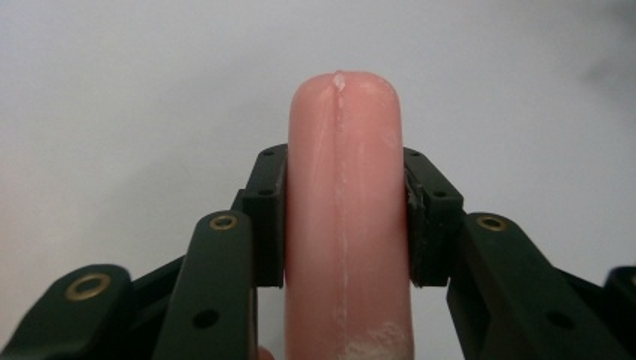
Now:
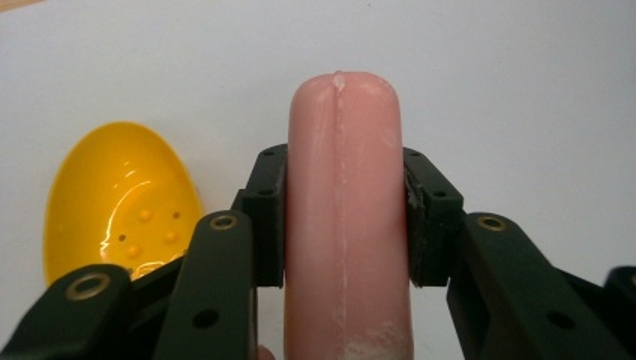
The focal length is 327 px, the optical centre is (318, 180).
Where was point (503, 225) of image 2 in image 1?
on the gripper
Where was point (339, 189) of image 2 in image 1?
moved
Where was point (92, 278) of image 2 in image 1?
on the gripper
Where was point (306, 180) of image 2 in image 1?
moved
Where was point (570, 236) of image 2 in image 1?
hidden
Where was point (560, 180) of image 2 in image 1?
[425, 127]
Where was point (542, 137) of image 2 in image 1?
[404, 80]
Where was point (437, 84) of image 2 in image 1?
[279, 31]
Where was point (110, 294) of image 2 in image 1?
on the gripper
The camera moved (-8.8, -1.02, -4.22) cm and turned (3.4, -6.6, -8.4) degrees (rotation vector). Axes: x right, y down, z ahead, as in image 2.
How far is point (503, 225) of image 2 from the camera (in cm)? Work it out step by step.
Match in image 1: it moves with the camera, so can't triangulate
Estimated depth: about 7.5 cm
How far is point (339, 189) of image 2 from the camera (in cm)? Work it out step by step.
Match in image 1: it moved, so can't triangulate
Estimated depth: about 8.1 cm
